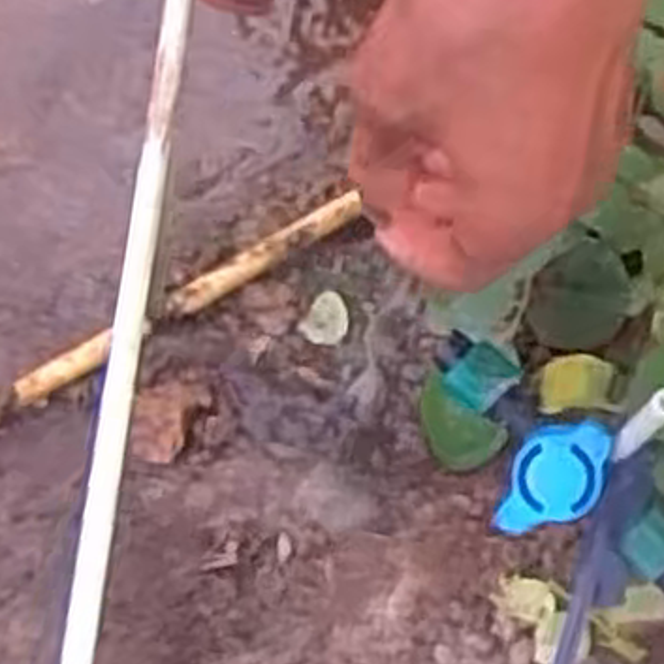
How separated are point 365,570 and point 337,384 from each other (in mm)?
105

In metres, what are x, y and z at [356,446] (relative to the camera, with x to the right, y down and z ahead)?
(0.012, 0.055, 0.677)

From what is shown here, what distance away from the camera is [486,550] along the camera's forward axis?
60.7 centimetres

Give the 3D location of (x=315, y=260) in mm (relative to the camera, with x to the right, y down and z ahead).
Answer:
(-9, -37, 734)

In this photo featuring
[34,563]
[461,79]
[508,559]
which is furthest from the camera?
[34,563]

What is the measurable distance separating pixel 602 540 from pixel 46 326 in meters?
0.362

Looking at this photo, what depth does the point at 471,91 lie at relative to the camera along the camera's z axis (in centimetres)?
35.7

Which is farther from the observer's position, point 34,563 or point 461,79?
point 34,563

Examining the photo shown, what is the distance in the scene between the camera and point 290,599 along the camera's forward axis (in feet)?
2.086

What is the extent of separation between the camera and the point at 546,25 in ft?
1.123

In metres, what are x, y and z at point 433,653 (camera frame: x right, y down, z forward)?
(0.043, 0.135, 0.584)

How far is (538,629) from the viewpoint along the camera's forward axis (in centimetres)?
56.1

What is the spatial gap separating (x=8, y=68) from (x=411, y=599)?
1.244ft

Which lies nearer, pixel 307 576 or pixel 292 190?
pixel 307 576

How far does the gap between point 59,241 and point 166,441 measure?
0.135 meters

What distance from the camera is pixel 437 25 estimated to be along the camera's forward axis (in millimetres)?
356

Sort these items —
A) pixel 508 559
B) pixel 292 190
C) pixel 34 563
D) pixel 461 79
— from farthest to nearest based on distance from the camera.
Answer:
pixel 292 190, pixel 34 563, pixel 508 559, pixel 461 79

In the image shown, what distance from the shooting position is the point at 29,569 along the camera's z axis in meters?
0.685

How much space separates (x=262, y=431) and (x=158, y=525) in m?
0.068

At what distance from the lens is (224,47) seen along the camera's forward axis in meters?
0.785

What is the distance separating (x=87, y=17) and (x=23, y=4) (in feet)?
0.116

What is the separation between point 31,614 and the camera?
674 mm
